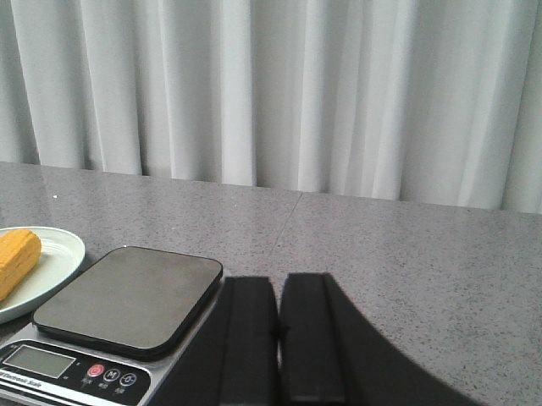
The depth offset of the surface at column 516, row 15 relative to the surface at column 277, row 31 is -5 inches.
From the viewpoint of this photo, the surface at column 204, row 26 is 29 inches away.
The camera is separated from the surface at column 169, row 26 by 28 inches.
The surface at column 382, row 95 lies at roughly 27 inches from the camera.
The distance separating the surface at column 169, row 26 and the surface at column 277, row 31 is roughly 7 inches.
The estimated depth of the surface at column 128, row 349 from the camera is 13 inches.
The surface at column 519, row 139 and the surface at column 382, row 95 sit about 9 inches from each other.
